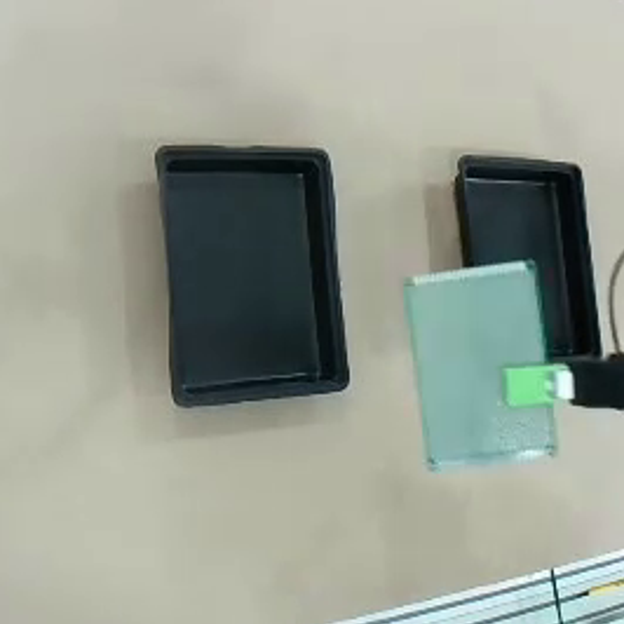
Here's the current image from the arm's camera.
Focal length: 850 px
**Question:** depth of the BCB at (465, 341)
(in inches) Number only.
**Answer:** 20.2

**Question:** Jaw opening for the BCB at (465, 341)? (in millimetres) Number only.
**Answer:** 80

